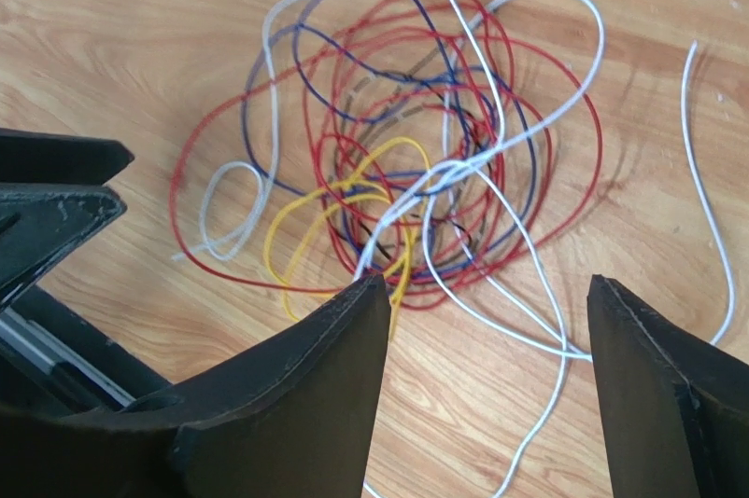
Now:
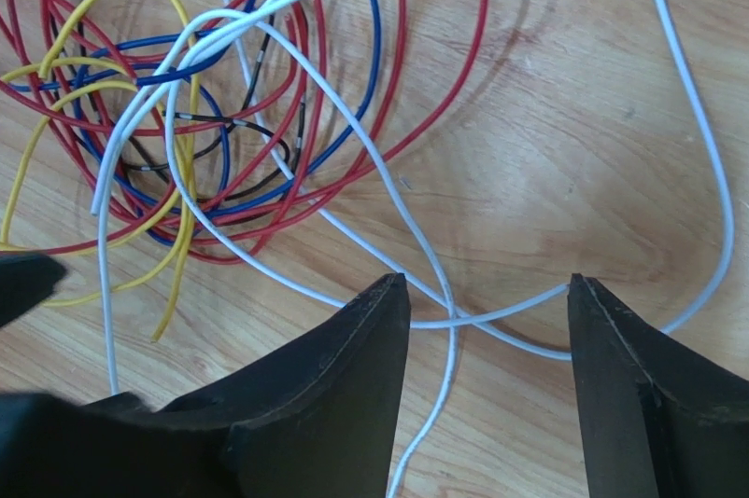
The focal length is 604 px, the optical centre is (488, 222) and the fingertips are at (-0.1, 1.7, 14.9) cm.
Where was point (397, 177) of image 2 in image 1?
[538, 258]
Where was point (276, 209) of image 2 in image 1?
[460, 274]
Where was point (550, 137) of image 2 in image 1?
[629, 241]
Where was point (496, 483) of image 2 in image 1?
[584, 465]
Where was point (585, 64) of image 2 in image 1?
[651, 202]
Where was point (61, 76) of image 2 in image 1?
[342, 190]
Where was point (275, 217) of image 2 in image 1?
[459, 279]
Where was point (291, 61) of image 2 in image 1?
[485, 188]
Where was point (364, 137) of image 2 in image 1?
[524, 233]
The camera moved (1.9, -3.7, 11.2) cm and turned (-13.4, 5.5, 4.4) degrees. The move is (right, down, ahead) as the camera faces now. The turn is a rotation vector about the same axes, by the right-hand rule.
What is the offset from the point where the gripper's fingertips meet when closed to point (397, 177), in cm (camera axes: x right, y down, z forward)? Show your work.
In image 1: (538, 258)
Lens distortion: small
Corrected for the turn = (538, 258) rotated by (13.4, -5.5, -4.4) degrees = (477, 114)
Parallax in x = 477 − 397 = 80 px
Pixels from centre = 477 − 488 = -11 px
Depth = (focal length × move right − pixels from centre × move ahead) / parallax = (604 × 1.9 − (-11) × 11.2) / 80 = (1147.6 − (-123.2)) / 80 = 1270.8 / 80 = 15.9 cm
Right of the camera = (x − centre x) × depth / focal length = (397 − 488) × 15.9 / 604 = -2.4 cm
Down from the camera = (y − centre y) × depth / focal length = (177 − 222) × 15.9 / 604 = -1.2 cm
From the fingertips = (right, down, depth) − fingertips = (-2.4, -1.2, 15.9) − (-0.1, 1.7, 14.9) = (-2.3, -2.9, 1.0) cm
Would the fingertips close on that exact spot? no
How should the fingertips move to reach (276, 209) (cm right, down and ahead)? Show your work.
In image 1: (460, 274)
Lens distortion: small
Corrected for the turn = (460, 274) rotated by (13.4, -5.5, -4.4) degrees = (400, 136)
Parallax in x = 400 − 276 = 124 px
Pixels from centre = 400 − 488 = -88 px
Depth = (focal length × move right − pixels from centre × move ahead) / parallax = (604 × 1.9 − (-88) × 11.2) / 124 = (1147.6 − (-985.6)) / 124 = 2133.2 / 124 = 17.2 cm
Right of the camera = (x − centre x) × depth / focal length = (276 − 488) × 17.2 / 604 = -6.0 cm
Down from the camera = (y − centre y) × depth / focal length = (209 − 222) × 17.2 / 604 = -0.4 cm
From the fingertips = (right, down, depth) − fingertips = (-6.0, -0.4, 17.2) − (-0.1, 1.7, 14.9) = (-5.9, -2.1, 2.3) cm
Would the fingertips close on that exact spot? no
